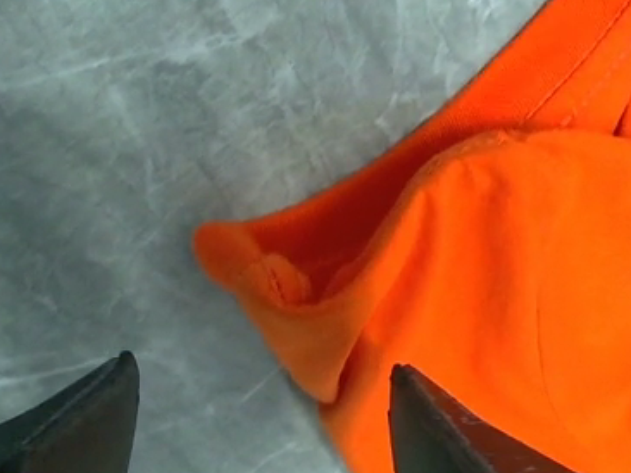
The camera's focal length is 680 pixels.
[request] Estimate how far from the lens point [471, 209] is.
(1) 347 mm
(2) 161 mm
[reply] 2
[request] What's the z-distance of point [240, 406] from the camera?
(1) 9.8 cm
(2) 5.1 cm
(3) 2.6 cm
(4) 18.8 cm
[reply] 4
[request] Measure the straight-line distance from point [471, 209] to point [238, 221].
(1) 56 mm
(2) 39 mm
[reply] 1
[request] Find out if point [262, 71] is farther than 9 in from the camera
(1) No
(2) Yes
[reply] 1
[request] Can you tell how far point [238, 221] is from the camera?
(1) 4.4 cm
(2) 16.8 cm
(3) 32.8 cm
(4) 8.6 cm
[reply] 2
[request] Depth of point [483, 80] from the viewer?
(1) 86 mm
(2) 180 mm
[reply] 2
